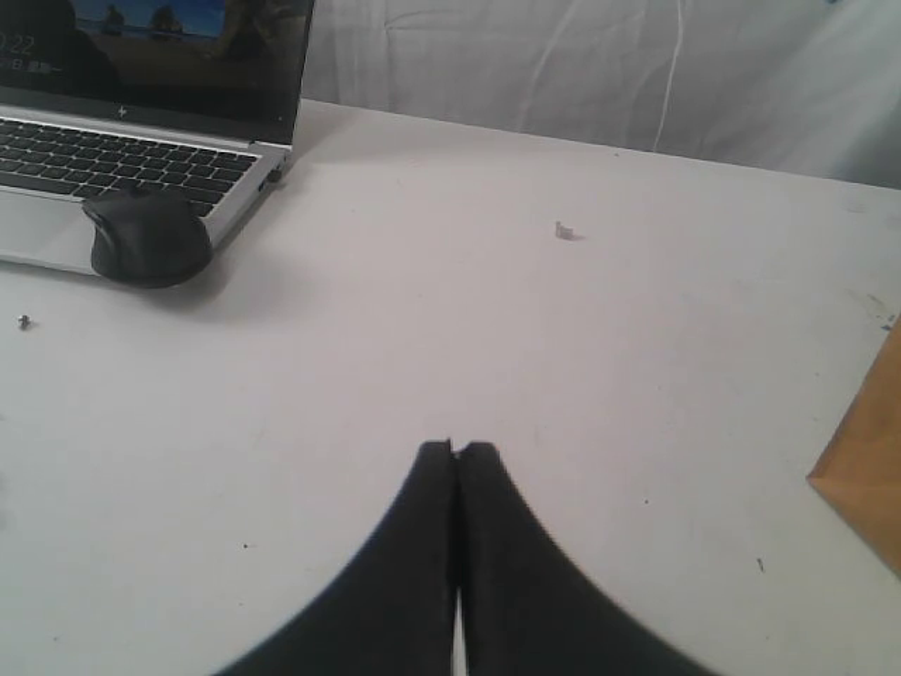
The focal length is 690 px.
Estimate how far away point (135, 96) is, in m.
0.578
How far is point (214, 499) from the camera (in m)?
0.315
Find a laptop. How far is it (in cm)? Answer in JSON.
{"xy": [161, 95], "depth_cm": 57.6}
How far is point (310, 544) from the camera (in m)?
0.301
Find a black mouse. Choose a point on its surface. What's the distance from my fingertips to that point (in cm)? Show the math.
Where the fingertips would meet: at (457, 491), depth ≈ 12.0 cm
Black mouse: at (151, 242), depth ≈ 40.9 cm
Ahead = object depth - fingertip depth = 40.9 - 12.0 = 28.9 cm
Right of the fingertips ≈ -17.5 cm
Down from the fingertips ≈ -6.9 cm
Straight-line distance = √(ahead² + right² + down²) = √(28.9² + (-17.5)² + (-6.9)²) = 34.5 cm
